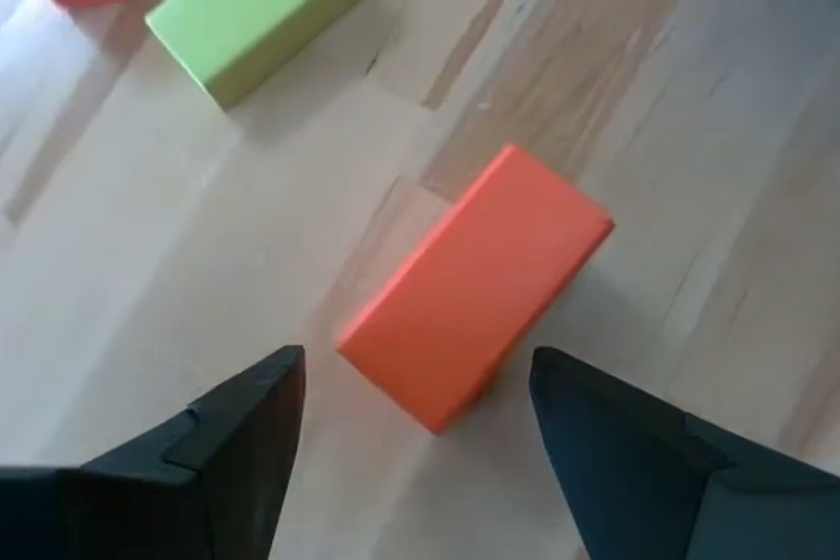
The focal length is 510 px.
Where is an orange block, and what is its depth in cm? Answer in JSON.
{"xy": [476, 287], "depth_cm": 10.2}
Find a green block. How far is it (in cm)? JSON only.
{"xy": [248, 38], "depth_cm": 13.5}
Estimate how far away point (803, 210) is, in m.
0.132
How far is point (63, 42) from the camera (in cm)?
15.3
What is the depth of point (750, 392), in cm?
12.6
